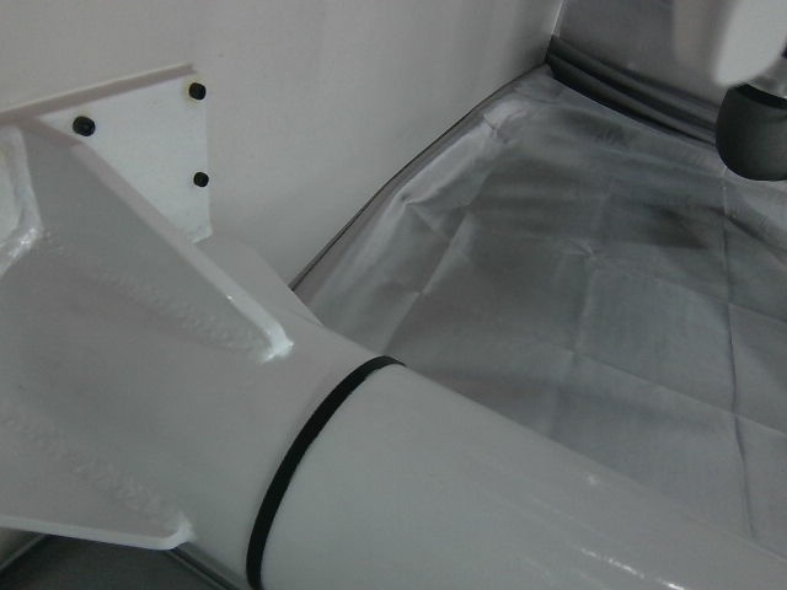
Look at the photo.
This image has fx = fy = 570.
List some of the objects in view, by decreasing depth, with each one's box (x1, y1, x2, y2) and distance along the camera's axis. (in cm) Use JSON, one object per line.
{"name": "gray fabric sheet", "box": [298, 68, 787, 554], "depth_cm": 74.7}
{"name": "white metal bracket", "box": [38, 70, 212, 241], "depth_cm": 33.6}

